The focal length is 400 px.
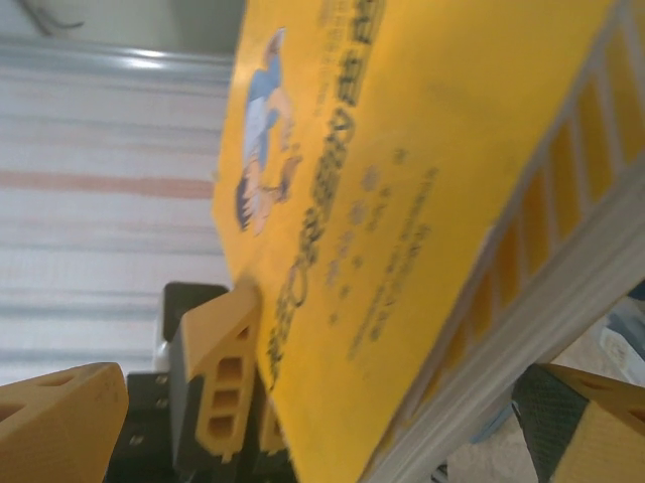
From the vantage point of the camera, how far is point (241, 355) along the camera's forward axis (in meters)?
0.151

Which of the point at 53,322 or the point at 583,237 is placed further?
the point at 53,322

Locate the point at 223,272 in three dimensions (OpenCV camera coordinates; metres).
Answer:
(-0.165, 0.057, 0.677)

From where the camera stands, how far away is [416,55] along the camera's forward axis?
0.085m

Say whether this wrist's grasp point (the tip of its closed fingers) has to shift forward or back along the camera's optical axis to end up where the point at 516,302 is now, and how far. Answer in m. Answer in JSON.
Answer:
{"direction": "back", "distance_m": 0.022}

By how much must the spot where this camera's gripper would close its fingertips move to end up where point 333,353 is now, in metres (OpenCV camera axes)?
(0.003, -0.004, 0.009)

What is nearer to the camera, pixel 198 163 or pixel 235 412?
pixel 235 412

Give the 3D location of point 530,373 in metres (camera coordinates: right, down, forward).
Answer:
(0.047, 0.030, 0.089)

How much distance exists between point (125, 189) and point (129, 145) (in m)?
0.082

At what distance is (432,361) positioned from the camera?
7.6cm

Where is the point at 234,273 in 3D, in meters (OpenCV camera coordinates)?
(-0.042, 0.017, 0.195)

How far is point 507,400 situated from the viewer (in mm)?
97

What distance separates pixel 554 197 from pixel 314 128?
3.11 inches

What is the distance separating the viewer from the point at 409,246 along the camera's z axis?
81mm

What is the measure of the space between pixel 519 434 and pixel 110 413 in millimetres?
482

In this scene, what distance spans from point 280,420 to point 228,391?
0.110 ft

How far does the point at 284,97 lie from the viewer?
15.5cm

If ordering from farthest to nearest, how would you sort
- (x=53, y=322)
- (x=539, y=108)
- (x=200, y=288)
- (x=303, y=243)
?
(x=53, y=322)
(x=200, y=288)
(x=303, y=243)
(x=539, y=108)

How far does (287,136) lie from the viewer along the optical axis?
0.148 meters

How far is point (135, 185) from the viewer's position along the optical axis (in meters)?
0.682

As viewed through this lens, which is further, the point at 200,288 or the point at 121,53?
the point at 121,53

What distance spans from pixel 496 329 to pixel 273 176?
106 mm

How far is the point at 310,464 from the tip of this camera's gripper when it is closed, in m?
0.032

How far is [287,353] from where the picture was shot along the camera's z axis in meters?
0.128

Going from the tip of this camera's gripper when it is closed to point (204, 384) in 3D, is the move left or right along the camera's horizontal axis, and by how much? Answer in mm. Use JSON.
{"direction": "left", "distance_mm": 43}

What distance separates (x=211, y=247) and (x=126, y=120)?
276 millimetres

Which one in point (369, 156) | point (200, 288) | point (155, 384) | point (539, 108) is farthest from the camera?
point (200, 288)
